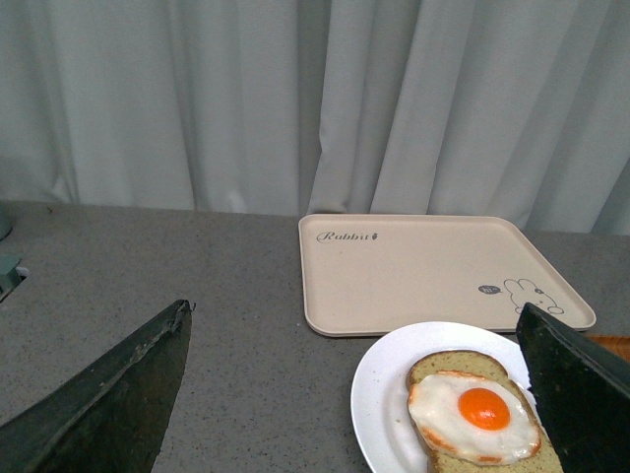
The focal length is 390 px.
Which side of centre would the fried egg at (x=467, y=416) appear on in a copy of this photo wrongly mirrored left-to-right twice, right or left? -> Right
Would a small move of the gripper to the camera's right take it farther from the fried egg at (x=467, y=416)? -> No
